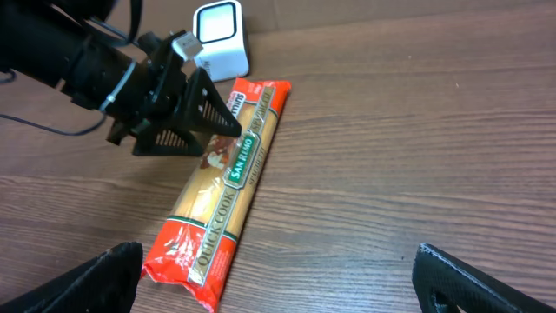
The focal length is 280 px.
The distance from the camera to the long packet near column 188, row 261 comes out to 263 millimeters.
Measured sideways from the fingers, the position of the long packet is 83 millimeters left.
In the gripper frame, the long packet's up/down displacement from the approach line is 128 millimeters down.
